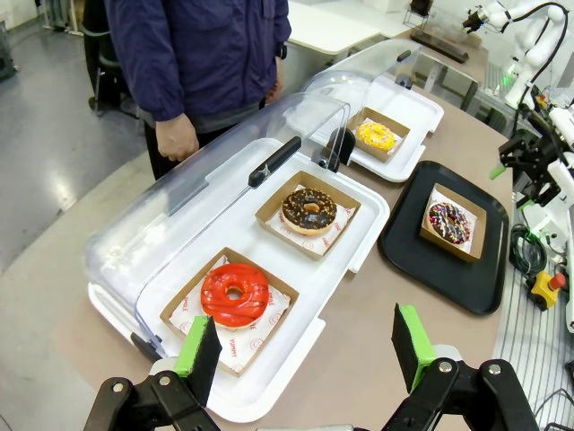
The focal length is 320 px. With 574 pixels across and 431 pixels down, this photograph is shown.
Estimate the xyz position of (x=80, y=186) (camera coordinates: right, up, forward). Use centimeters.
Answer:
(-122.0, 26.4, 156.5)

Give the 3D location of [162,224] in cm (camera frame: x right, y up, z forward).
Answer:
(-15.0, 1.0, 35.2)

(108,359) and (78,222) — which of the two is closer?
(108,359)

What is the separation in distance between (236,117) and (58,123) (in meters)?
2.10

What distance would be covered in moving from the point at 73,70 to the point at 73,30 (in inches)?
53.56

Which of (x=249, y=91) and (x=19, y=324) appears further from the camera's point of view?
(x=19, y=324)

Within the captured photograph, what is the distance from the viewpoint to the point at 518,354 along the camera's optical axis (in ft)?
1.87

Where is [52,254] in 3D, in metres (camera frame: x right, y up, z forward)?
(-1.172, -0.107, 1.270)

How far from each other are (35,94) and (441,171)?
10.732 ft

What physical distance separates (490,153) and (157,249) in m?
0.91

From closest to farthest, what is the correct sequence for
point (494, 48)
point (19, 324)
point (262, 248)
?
point (262, 248) < point (19, 324) < point (494, 48)

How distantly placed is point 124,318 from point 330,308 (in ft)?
0.96

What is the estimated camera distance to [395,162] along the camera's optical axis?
686mm

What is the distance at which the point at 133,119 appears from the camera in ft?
6.48

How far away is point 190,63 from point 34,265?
1358mm

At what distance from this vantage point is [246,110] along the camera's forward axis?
69.0cm

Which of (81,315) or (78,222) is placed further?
(78,222)

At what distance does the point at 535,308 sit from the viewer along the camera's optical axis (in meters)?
0.65

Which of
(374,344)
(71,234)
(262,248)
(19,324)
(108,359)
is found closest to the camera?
(108,359)

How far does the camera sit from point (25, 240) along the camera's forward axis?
1306 mm

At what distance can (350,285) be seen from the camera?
49.7cm

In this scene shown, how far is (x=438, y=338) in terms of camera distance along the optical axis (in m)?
0.46

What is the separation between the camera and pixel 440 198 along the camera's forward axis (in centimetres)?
63.8
